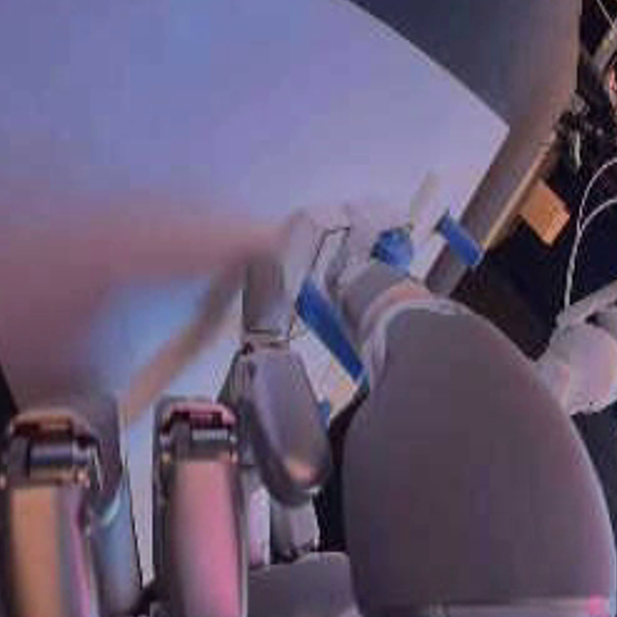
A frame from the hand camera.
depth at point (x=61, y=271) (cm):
7.1
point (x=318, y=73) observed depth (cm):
9.7
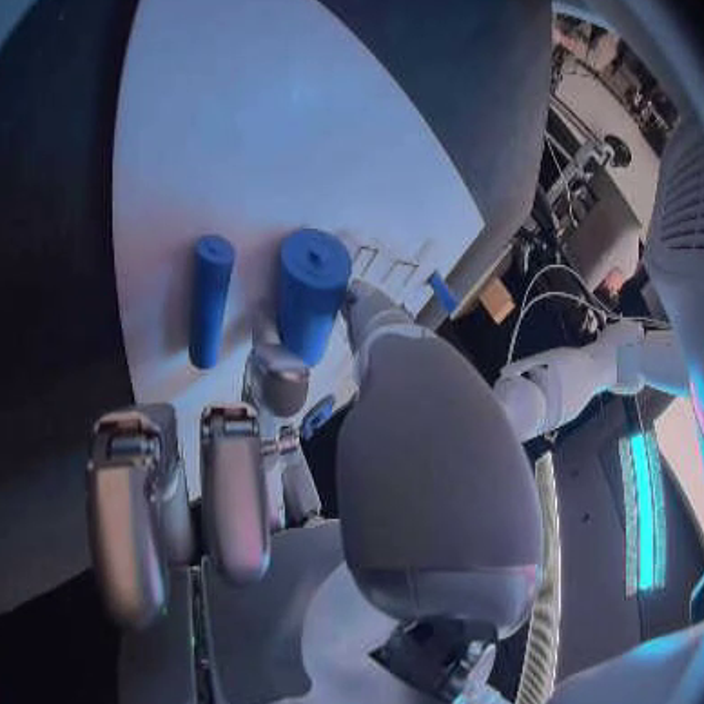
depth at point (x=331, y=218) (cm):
11.8
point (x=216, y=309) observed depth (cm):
8.2
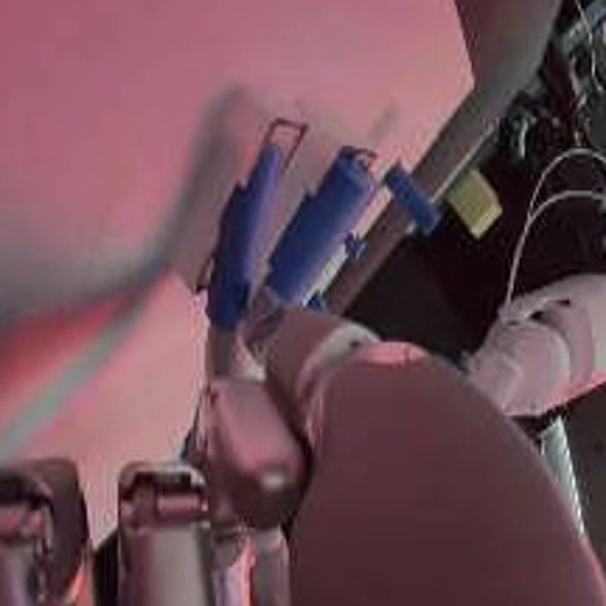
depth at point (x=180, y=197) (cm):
11.0
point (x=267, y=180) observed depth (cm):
11.0
